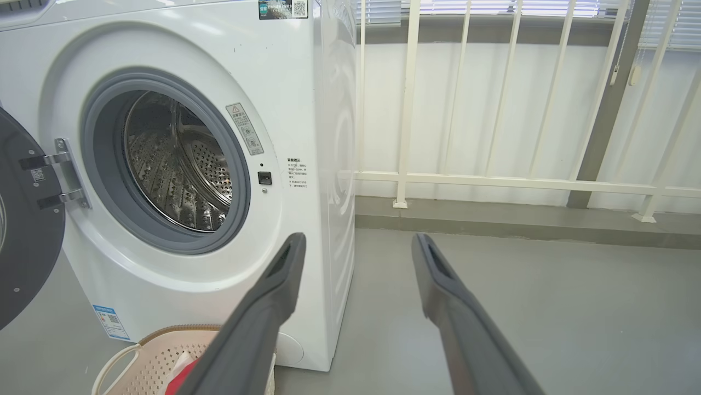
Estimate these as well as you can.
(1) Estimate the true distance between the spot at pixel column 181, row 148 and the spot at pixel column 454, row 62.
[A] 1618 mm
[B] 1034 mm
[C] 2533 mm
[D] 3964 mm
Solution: B
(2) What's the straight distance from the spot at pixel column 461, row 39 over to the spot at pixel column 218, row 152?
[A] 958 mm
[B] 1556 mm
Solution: A
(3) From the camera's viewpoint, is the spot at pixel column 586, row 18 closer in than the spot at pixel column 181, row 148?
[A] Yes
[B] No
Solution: B
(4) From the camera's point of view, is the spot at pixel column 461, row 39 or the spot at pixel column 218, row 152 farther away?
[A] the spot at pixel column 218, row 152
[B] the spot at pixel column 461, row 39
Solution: B
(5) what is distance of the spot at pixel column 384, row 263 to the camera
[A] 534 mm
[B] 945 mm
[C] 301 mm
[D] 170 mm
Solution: B
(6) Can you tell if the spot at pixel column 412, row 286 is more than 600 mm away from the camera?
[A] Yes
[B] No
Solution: A
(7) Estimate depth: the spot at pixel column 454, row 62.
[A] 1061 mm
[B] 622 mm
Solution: A
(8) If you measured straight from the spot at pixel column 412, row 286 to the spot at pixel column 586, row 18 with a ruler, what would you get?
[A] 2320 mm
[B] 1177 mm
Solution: B
